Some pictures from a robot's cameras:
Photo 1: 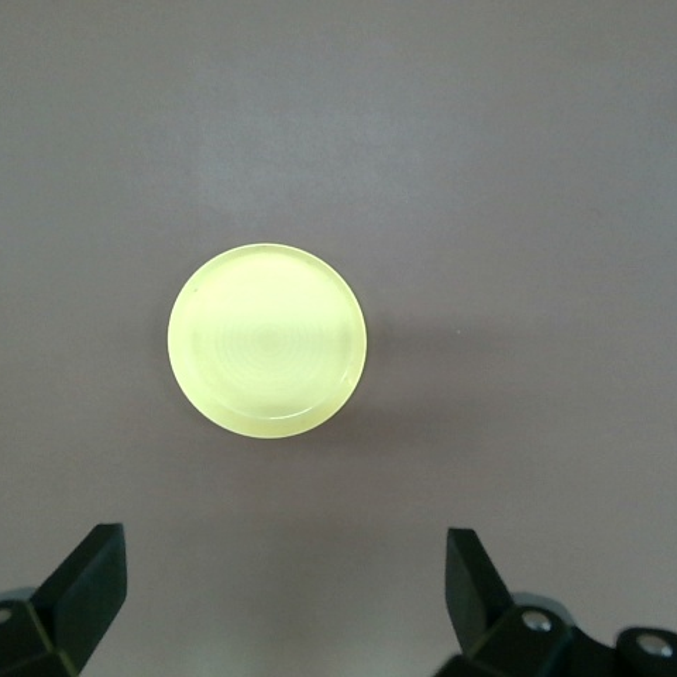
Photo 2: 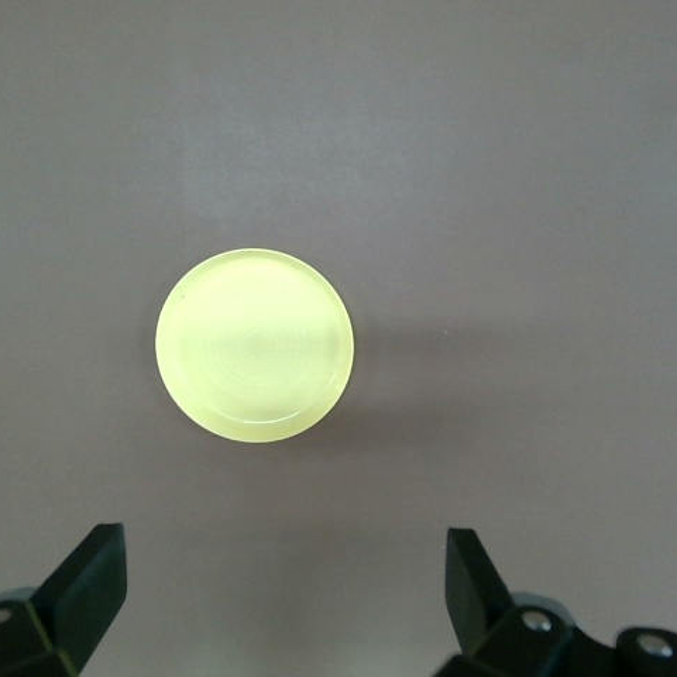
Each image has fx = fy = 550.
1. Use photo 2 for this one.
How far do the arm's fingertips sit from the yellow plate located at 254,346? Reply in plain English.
Straight-line range from the fingertips to the yellow plate located at 254,346: 371 mm.
